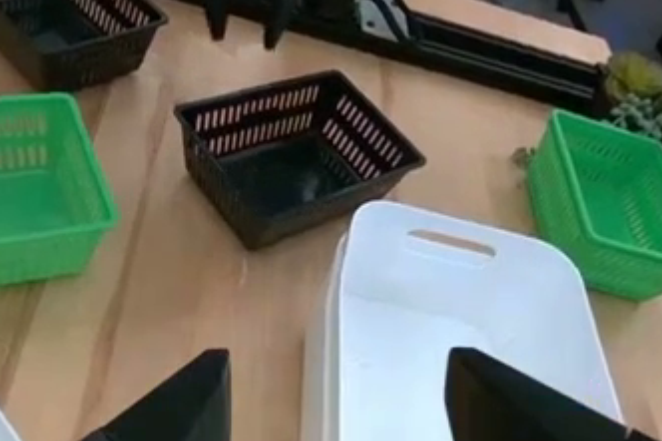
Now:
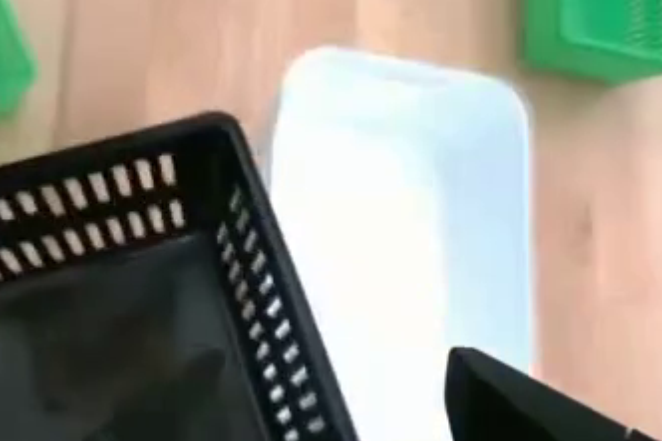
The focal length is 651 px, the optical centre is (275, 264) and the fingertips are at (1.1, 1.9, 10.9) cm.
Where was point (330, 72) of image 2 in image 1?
[388, 226]
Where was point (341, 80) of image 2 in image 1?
[398, 238]
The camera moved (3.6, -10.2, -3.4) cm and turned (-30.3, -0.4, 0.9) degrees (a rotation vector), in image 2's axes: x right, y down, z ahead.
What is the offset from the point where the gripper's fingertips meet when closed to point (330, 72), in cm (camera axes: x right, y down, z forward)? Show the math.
In image 1: (388, 226)
Lens distortion: small
Corrected for the turn = (388, 226) rotated by (30.3, 0.4, -0.9) degrees = (412, -172)
Shift in y = -172 - 72 = -244 px
Pixels from centre = -172 - 264 = -436 px
Depth = (focal length × move down - pixels from centre × move ahead) / shift = (651 × (-10.2) - (-436) × (-3.4)) / (-244) = (-6640.2 - 1482.4) / (-244) = -8122.6 / (-244) = 33.3 cm
Right of the camera = (x - centre x) × depth / focal length = (330 - 275) × 33.3 / 651 = 2.8 cm
Down from the camera = (y - centre y) × depth / focal length = (72 - 264) × 33.3 / 651 = -9.8 cm
From the fingertips = (right, down, depth) - fingertips = (2.8, -9.8, 33.3) - (1.1, 1.9, 10.9) = (1.7, -11.7, 22.4) cm
Between the fingers? no
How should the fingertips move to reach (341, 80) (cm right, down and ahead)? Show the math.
In image 1: (398, 238)
Lens distortion: small
Corrected for the turn = (398, 238) rotated by (30.3, 0.4, -0.9) degrees = (423, -155)
Shift in y = -155 - 80 = -235 px
Pixels from centre = -155 - 264 = -419 px
Depth = (focal length × move down - pixels from centre × move ahead) / shift = (651 × (-10.2) - (-419) × (-3.4)) / (-235) = (-6640.2 - 1424.6) / (-235) = -8064.8 / (-235) = 34.3 cm
Right of the camera = (x - centre x) × depth / focal length = (341 - 275) × 34.3 / 651 = 3.5 cm
Down from the camera = (y - centre y) × depth / focal length = (80 - 264) × 34.3 / 651 = -9.7 cm
From the fingertips = (right, down, depth) - fingertips = (3.5, -9.7, 34.3) - (1.1, 1.9, 10.9) = (2.4, -11.6, 23.4) cm
Between the fingers? no
